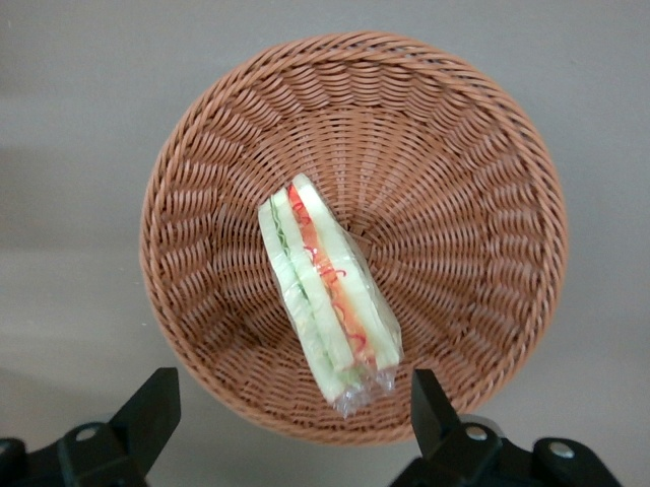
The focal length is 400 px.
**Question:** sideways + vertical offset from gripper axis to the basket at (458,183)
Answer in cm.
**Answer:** 11.1 centimeters right; 7.9 centimeters up.

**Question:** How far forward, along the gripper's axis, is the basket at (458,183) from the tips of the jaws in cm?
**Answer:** Around 14.7 centimeters.

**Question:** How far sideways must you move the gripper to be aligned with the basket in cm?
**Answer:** 11.1 centimeters right.

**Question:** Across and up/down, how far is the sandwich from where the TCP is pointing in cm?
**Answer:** 1.2 centimeters right; 1.3 centimeters up.

